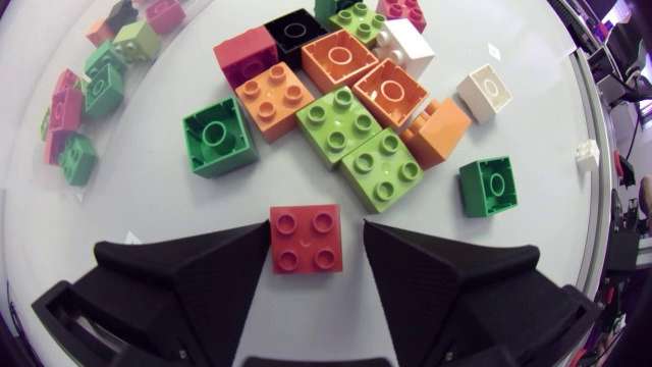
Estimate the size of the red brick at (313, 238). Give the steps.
True size ~ 3.1 cm
Endpoints: (271, 241), (340, 237)
Apparent size = sqrt((340 - 271)**2 + (241 - 237)**2) = 69 px
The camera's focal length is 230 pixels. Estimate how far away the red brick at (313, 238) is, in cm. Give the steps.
Depth = focal length * true size / apparent size = 230 * 3.1 / 69 = 10.3 cm
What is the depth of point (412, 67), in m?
0.12
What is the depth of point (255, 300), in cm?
10.8
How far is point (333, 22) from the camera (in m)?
0.13
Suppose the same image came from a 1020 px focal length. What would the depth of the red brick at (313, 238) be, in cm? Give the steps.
Depth = focal length * true size / apparent size = 1020 * 3.1 / 69 = 45.8 cm
